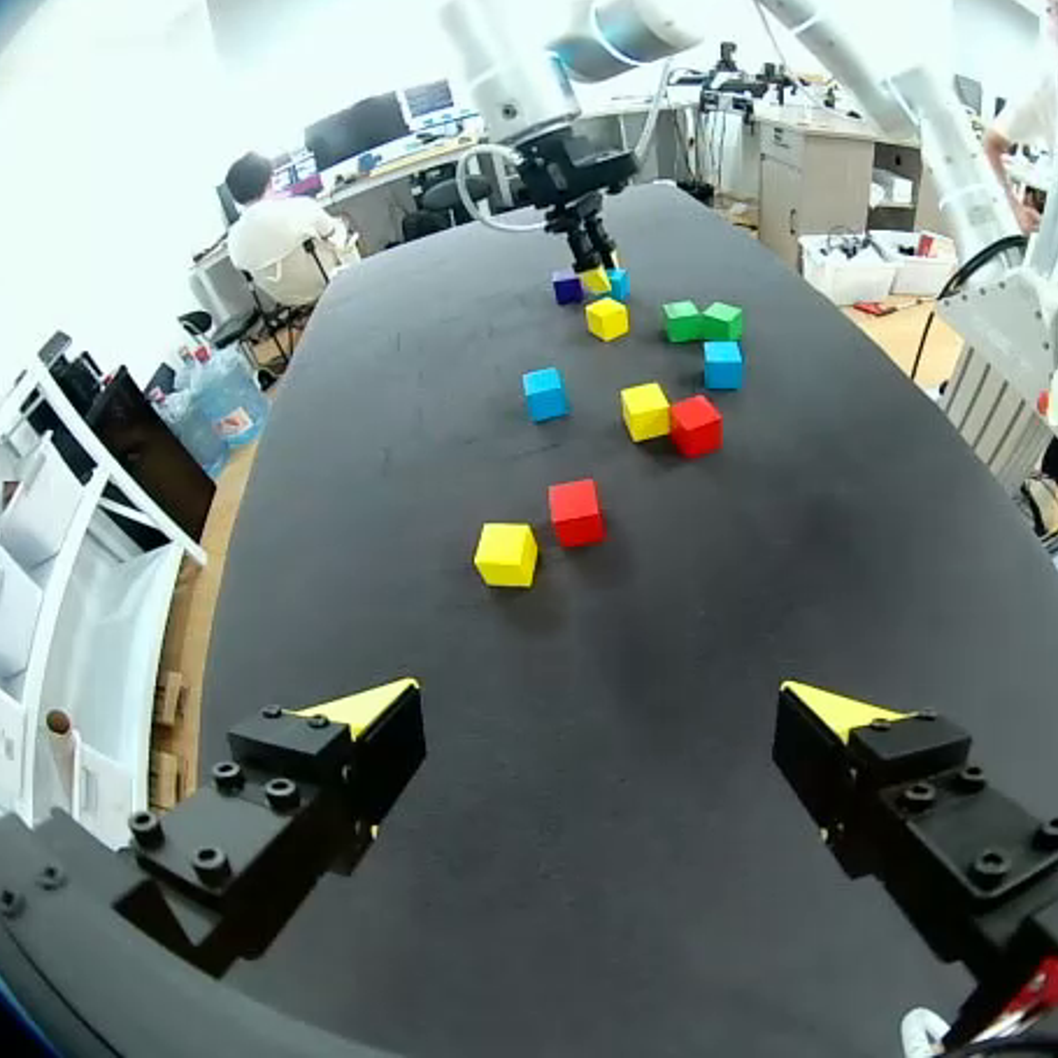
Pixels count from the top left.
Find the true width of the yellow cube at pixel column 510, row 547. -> Approx. 3.8 centimeters
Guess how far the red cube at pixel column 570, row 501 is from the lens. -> Approx. 31.9 centimeters
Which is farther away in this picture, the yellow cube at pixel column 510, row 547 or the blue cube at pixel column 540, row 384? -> The blue cube
